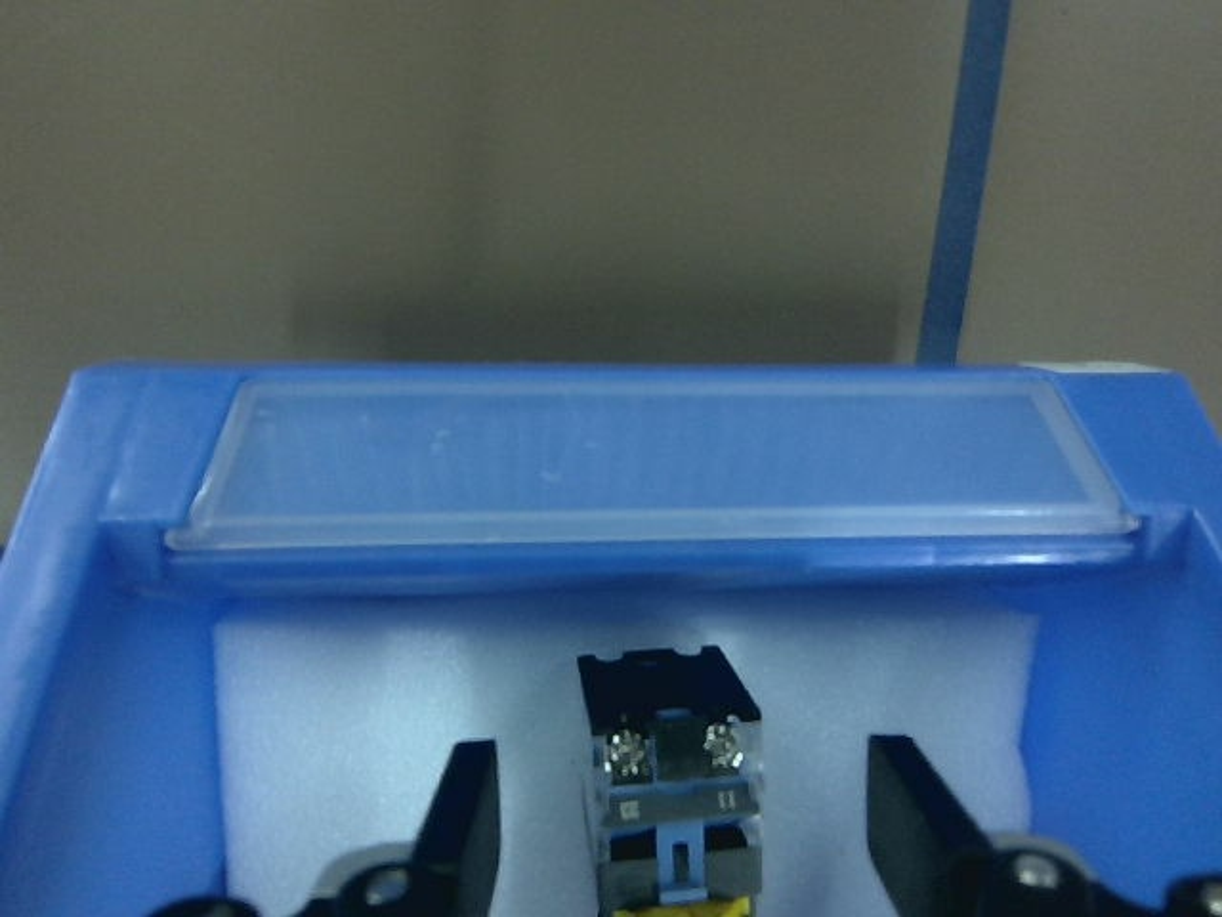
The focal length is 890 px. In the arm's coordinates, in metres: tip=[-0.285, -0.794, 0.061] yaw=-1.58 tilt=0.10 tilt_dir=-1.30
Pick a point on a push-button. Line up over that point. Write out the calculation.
Push-button: at (669, 765)
Going straight down, the gripper lands at: (680, 778)
Error right in the picture: about -0.002 m
Error up in the picture: about 0.005 m
Picture right, in the arm's axes = (cos(yaw), sin(yaw)) = (cos(-1.58), sin(-1.58)) = (-0.009, -1.000)
Picture up, in the arm's axes = (-sin(yaw), cos(yaw)) = (1.000, -0.009)
Move = error right * picture right + error up * picture up = -0.002 * (-0.009, -1.000) + 0.005 * (1.000, -0.009) = (0.005, 0.002) m
Target = tip + move = (-0.285, -0.794) + (0.005, 0.002) = (-0.280, -0.792) m
Distance to move = sqrt(0.005^2 + 0.002^2) = 0.005 m
Lined up already (within 0.02 m)? 0.005 < 0.02, so yes
